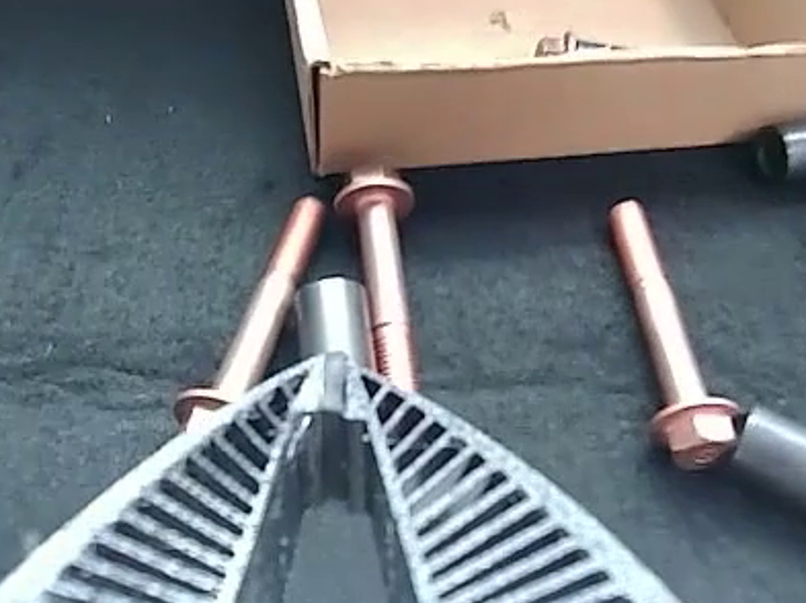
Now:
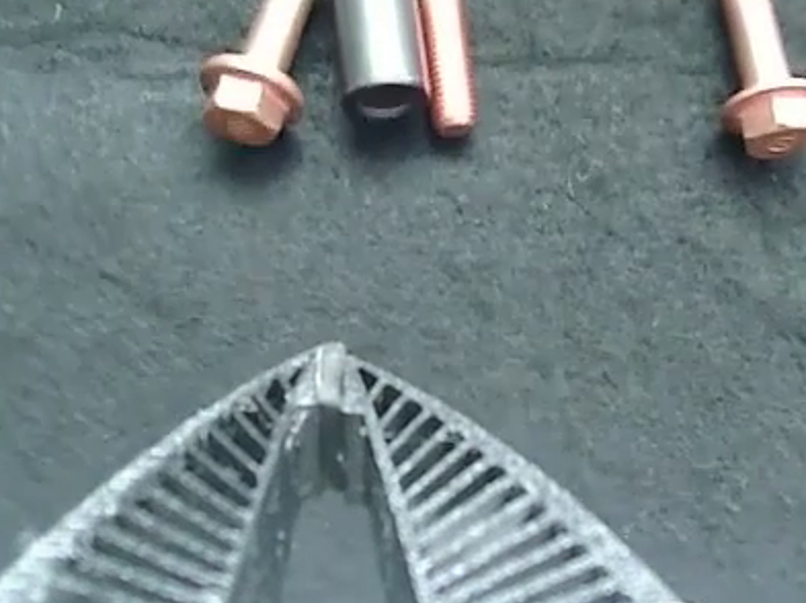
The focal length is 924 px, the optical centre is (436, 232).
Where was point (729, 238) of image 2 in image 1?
[662, 548]
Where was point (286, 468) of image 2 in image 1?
on the gripper
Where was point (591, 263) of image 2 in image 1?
hidden
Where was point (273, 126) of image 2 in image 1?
hidden
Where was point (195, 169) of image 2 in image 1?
hidden
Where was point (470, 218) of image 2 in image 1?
hidden
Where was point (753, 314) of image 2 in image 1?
out of view
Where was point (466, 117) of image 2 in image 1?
hidden
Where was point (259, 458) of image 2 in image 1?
on the gripper
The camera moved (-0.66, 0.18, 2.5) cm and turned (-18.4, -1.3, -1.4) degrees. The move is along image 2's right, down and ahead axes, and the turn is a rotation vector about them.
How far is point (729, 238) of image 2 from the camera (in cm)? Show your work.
Same point in image 1: (662, 548)
Lens distortion: small
Corrected for the turn = (662, 548) rotated by (18.4, 1.3, 1.4) degrees = (668, 246)
Shift in x = 668 - 729 = -61 px
Pixels from centre = 668 - 436 = 232 px
Depth = (focal length * move right - pixels from centre * move ahead) / shift = (924 * (-0.66) - 232 * 2.5) / (-61) = (-609.84 - 580) / (-61) = -1189.84 / (-61) = 19.5 cm
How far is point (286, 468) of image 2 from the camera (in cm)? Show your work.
Same point in image 1: it moves with the camera, so can't triangulate
Depth by eye ≈ 11.1 cm
